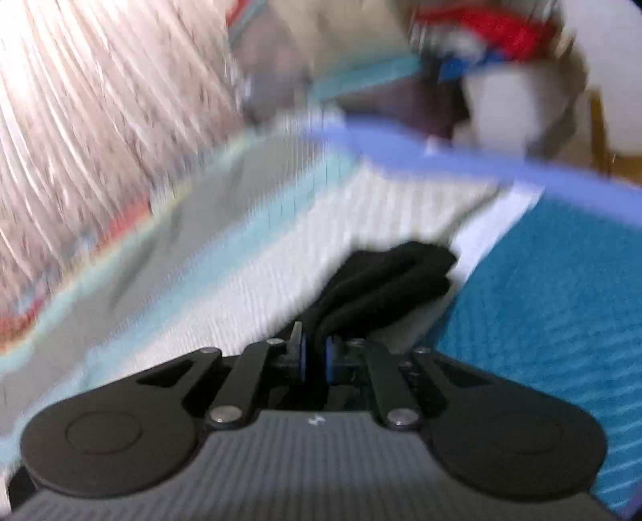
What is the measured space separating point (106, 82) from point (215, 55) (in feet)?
1.579

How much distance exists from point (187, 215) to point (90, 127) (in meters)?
0.869

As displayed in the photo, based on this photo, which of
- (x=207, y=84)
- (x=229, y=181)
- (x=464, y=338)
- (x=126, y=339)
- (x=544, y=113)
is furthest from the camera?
(x=207, y=84)

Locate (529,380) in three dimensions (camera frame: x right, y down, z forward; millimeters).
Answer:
(120, 69, 126)

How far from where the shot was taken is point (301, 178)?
0.502 meters

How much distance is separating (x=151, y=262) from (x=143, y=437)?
0.563m

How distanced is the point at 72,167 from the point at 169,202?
2.431 ft

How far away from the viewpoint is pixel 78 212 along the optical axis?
0.977m

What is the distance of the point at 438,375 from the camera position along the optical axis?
70 mm

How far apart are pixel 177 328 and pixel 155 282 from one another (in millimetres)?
146

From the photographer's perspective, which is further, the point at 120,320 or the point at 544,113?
the point at 120,320

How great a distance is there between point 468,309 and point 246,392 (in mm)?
171

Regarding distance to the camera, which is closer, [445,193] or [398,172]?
[445,193]

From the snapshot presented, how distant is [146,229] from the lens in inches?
24.28

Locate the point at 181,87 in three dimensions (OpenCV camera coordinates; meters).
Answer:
(-0.555, -0.708, 1.005)

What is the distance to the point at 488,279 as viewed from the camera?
192mm

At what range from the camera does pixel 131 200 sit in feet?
3.596

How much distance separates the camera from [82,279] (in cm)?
61.8

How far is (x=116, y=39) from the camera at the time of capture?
763mm

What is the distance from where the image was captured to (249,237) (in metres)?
0.478

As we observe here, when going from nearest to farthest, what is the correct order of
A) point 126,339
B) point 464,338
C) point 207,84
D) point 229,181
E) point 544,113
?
point 464,338 < point 544,113 < point 126,339 < point 229,181 < point 207,84

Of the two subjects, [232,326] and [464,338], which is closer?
[464,338]

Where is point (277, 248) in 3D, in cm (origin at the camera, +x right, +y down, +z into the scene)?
(-5.4, -1.3, 41.8)
